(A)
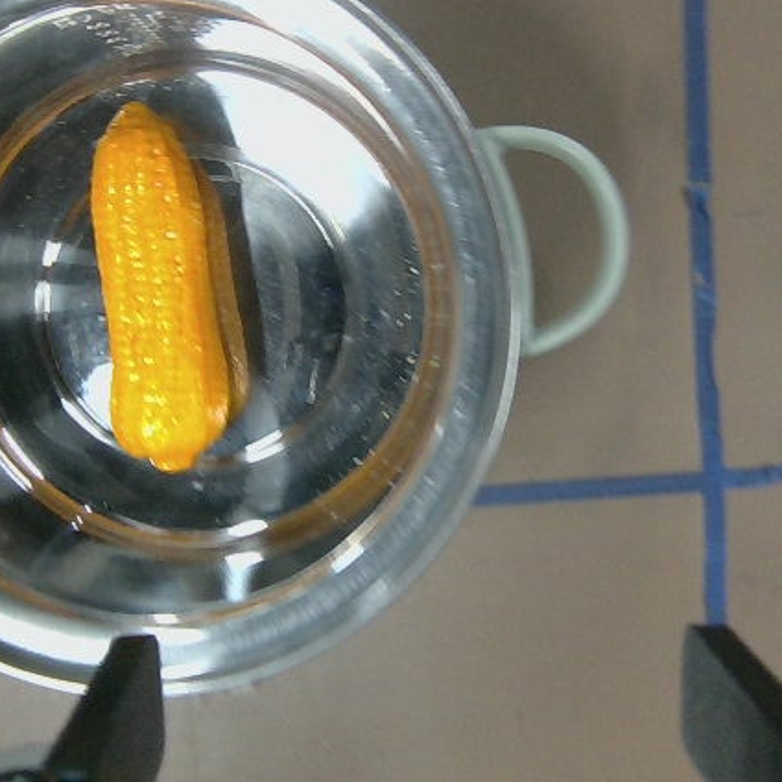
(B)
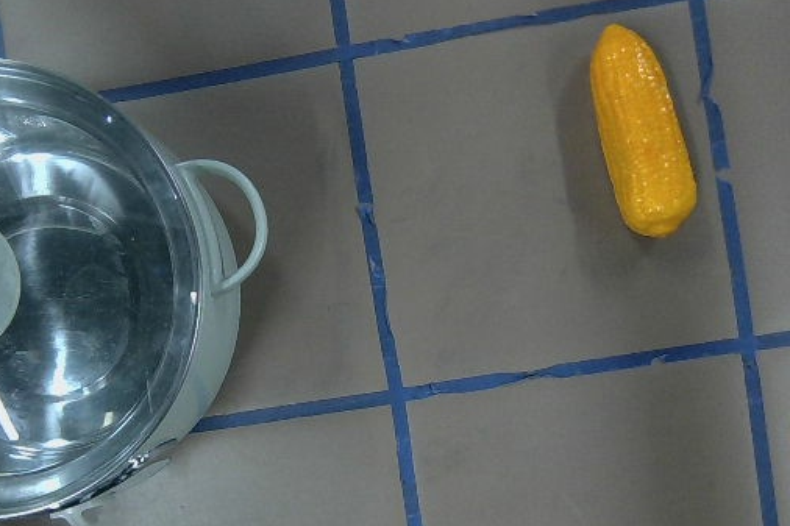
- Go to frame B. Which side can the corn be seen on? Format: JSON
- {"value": "right"}
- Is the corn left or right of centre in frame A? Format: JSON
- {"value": "left"}
